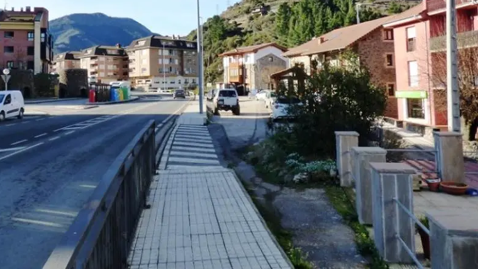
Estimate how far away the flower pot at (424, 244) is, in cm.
425.4
